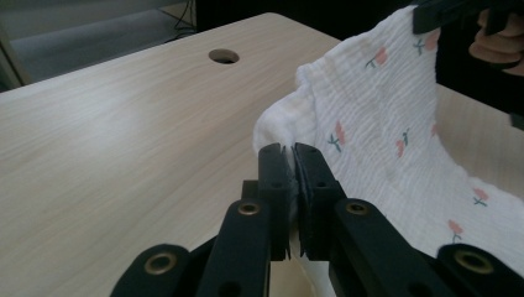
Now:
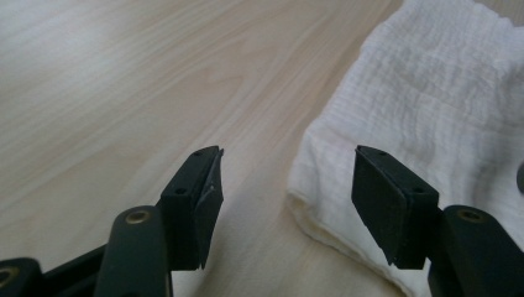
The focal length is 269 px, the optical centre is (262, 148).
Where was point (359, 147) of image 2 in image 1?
on the gripper
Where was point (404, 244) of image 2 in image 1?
on the gripper
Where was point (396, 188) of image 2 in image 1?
on the gripper
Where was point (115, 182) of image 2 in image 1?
out of view
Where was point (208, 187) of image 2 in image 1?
on the gripper
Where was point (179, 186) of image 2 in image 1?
on the gripper
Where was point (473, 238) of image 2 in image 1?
on the gripper
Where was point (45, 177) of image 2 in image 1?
out of view
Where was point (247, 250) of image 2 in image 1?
out of view
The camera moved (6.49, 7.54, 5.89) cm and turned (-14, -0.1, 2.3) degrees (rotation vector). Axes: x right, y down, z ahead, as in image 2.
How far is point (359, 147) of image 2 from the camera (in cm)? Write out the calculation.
Match in image 1: it moves with the camera, so can't triangulate
Depth ≈ 9.7 cm
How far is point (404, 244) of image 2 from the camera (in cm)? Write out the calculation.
Match in image 1: it moves with the camera, so can't triangulate
Depth ≈ 7.2 cm
